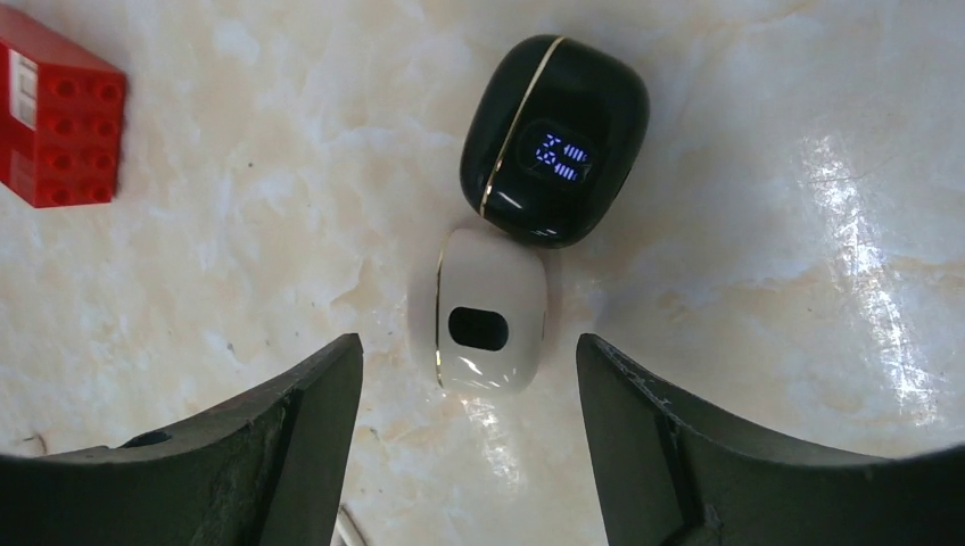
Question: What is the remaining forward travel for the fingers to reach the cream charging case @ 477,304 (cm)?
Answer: Roughly 0.7 cm.

